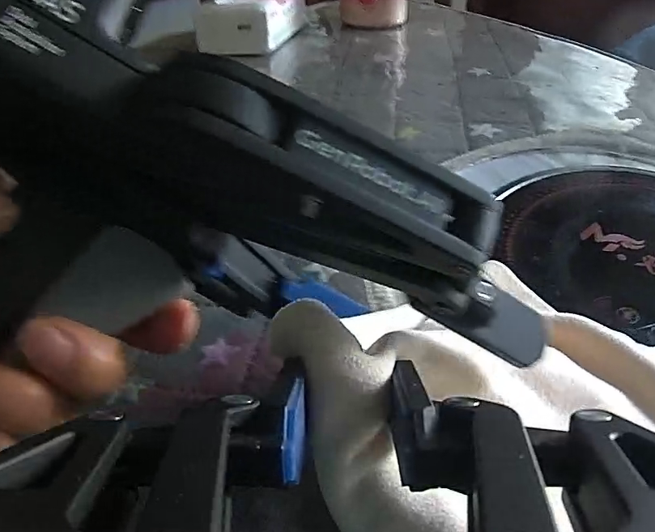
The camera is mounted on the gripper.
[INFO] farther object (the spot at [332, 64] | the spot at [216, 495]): The spot at [332, 64]
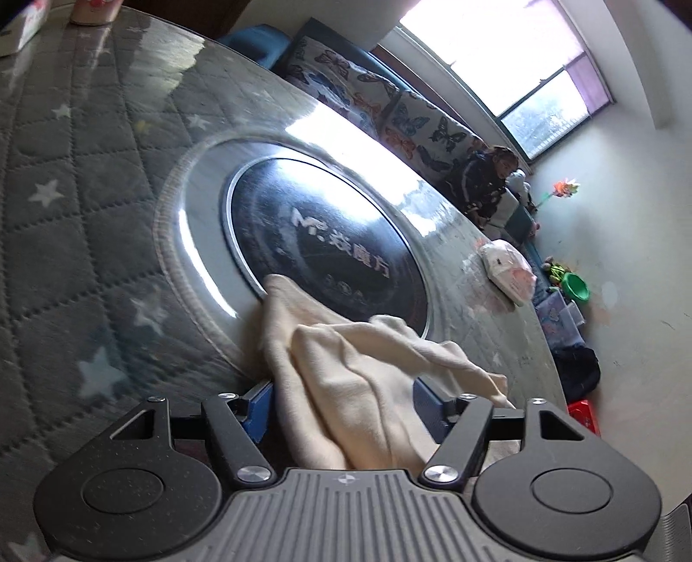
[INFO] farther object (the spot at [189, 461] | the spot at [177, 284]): The spot at [177, 284]
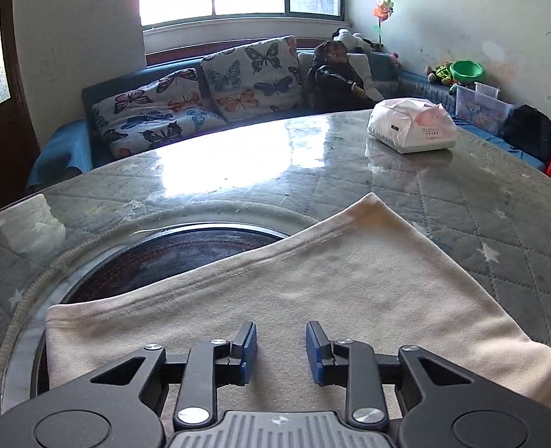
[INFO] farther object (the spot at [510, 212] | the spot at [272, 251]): The spot at [510, 212]
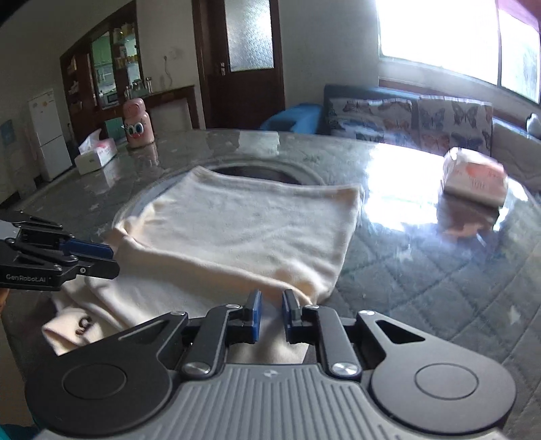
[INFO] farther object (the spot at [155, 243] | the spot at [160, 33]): The spot at [160, 33]
